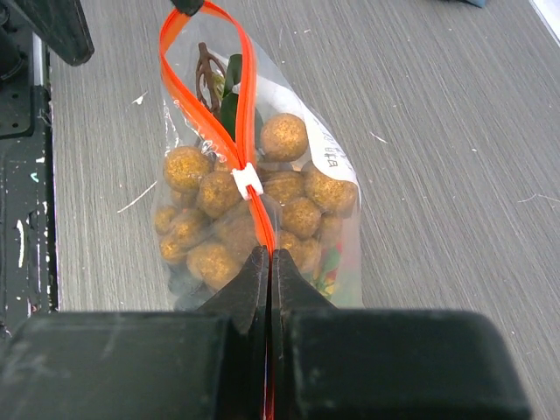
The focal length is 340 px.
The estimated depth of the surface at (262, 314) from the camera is 8.3 centimeters.
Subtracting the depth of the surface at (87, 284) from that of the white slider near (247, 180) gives -17.9 centimeters.
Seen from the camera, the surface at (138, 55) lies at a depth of 43.6 centimeters.
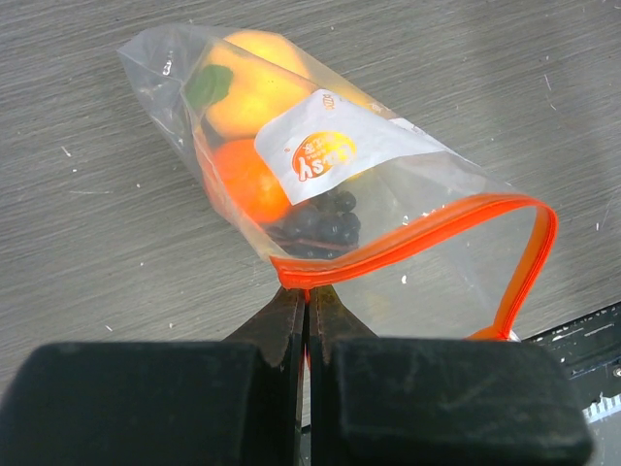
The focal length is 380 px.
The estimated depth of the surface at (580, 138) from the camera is 41.0 centimeters.
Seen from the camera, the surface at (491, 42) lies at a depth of 38.3 centimeters.
